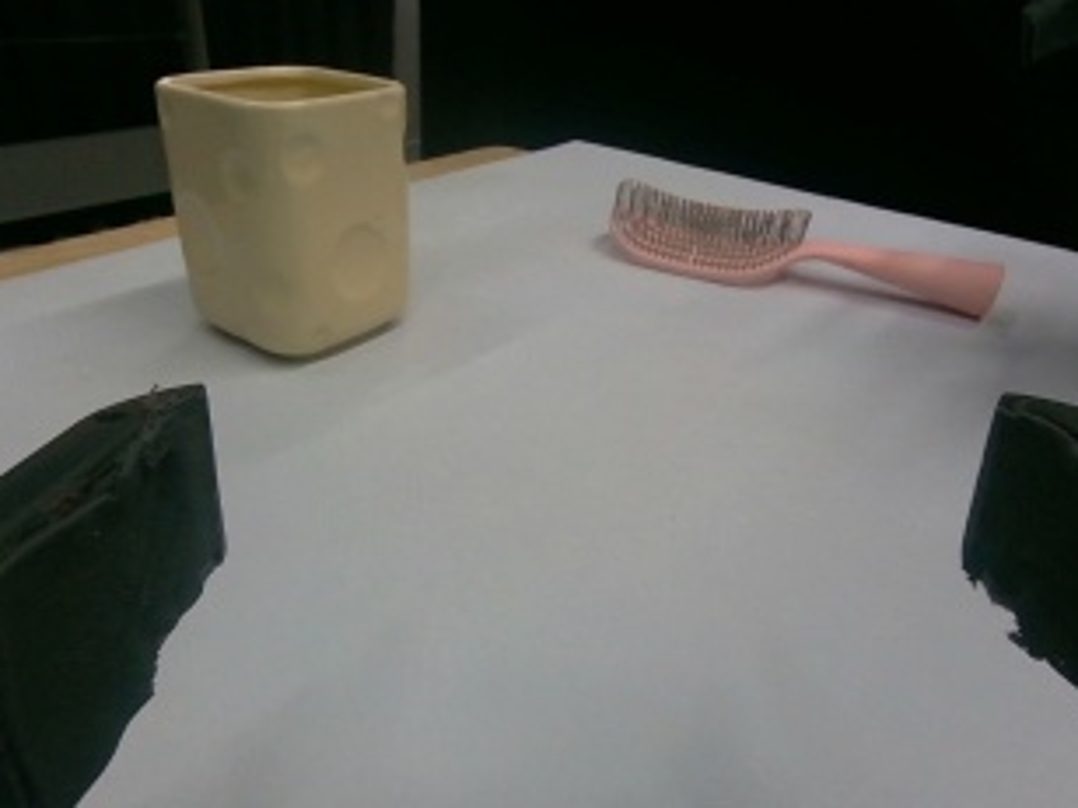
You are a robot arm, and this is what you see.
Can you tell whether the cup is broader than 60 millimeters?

yes

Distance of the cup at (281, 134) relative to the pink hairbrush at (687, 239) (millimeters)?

Somewhere around 265 millimeters.

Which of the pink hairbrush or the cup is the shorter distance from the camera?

The cup is the nearer one.

